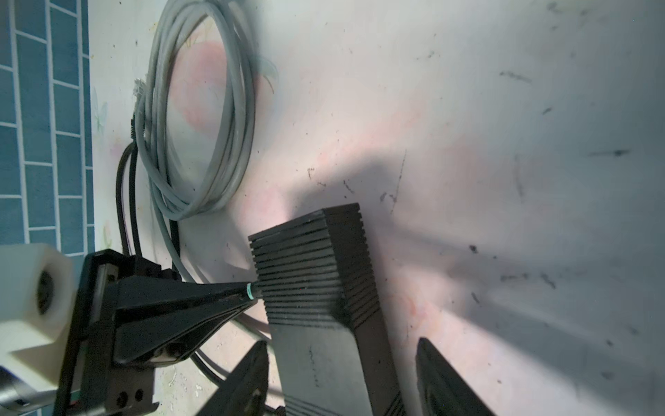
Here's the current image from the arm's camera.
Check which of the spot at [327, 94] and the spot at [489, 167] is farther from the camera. The spot at [327, 94].
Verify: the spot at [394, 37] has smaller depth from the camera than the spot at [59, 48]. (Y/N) Y.
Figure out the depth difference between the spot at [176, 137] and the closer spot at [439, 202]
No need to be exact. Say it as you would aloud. One hundred forty-nine millimetres.
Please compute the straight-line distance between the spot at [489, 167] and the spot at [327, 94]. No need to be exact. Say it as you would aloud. Ninety-five millimetres.
